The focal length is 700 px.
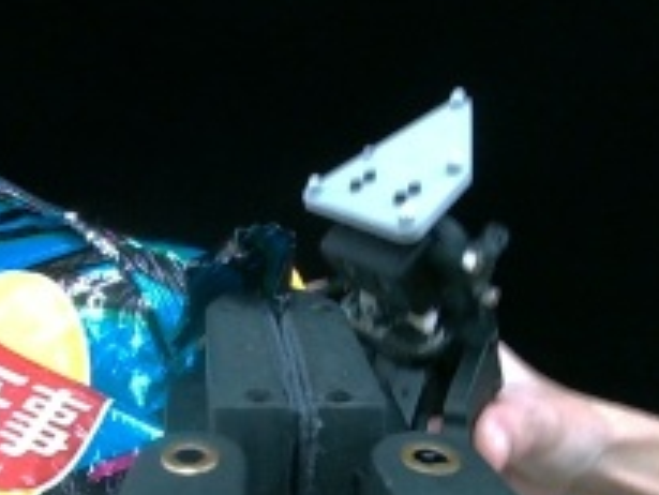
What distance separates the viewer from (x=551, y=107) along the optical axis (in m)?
1.10

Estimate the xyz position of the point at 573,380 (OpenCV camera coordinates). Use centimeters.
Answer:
(41.9, 23.7, 129.8)

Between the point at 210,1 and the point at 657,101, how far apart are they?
652 millimetres

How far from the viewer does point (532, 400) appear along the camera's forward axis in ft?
1.00

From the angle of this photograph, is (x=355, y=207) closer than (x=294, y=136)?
Yes

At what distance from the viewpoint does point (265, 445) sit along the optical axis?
8.1 cm

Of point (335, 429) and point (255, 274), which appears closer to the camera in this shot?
point (335, 429)

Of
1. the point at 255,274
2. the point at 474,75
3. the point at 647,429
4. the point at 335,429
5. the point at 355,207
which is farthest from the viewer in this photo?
the point at 474,75

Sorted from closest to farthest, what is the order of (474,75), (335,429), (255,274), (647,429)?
(335,429), (255,274), (647,429), (474,75)

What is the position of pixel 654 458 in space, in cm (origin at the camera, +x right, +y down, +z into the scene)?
(14.6, 9.7, 34.3)

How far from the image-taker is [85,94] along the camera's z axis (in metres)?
1.09

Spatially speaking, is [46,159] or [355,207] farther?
[46,159]

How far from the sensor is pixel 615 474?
1.111 ft

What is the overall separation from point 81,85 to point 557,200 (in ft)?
2.51

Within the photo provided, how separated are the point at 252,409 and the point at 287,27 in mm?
1029

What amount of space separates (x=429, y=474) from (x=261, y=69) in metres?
1.05

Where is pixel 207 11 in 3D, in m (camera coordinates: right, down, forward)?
(-0.183, -0.347, 1.041)

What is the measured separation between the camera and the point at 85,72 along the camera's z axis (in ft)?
3.53

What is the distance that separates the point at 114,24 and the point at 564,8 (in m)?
0.64

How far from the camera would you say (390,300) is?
26.9 cm

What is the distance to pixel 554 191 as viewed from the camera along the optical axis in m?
1.15

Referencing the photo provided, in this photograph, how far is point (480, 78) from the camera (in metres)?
1.08

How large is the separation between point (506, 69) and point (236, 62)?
0.39m
